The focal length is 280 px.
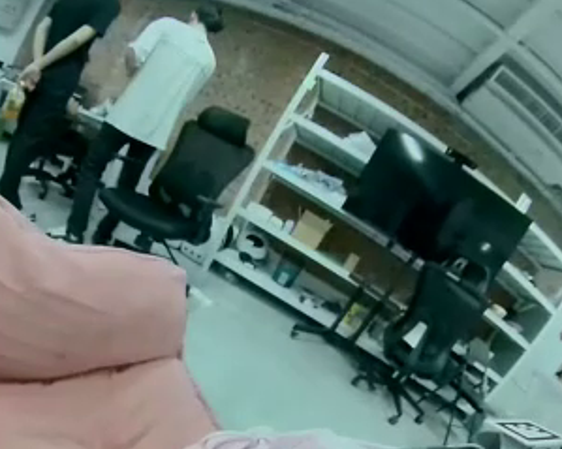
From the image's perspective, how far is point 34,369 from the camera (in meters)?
0.248

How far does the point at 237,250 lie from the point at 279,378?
1370 mm

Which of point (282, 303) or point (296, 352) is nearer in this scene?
point (296, 352)

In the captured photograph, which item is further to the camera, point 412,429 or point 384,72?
point 384,72

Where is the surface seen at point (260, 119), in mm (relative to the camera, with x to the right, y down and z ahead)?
(-204, -1068, 2987)

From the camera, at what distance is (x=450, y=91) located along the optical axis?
8.656 feet

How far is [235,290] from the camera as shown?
2285 millimetres

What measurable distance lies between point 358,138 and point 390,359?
1725 mm

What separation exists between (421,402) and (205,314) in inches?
76.67

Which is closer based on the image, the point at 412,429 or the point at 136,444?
the point at 136,444

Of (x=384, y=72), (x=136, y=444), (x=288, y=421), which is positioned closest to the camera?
(x=136, y=444)

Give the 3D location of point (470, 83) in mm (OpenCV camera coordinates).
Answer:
(1680, -1407, 2404)

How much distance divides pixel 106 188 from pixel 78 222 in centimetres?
35.6

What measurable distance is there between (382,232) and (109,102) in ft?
9.656

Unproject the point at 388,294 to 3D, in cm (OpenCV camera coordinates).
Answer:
(82.3, 49.8, 206.0)

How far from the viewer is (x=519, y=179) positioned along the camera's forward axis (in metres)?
2.639

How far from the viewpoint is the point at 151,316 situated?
37.9 cm

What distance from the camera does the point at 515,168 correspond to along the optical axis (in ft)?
8.557

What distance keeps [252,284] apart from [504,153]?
282.1 cm

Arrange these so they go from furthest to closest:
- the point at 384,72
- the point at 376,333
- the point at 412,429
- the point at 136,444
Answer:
1. the point at 384,72
2. the point at 376,333
3. the point at 412,429
4. the point at 136,444

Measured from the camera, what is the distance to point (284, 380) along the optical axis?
137.1cm

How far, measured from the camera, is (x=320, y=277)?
9.068 feet

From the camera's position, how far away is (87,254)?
1.144 feet
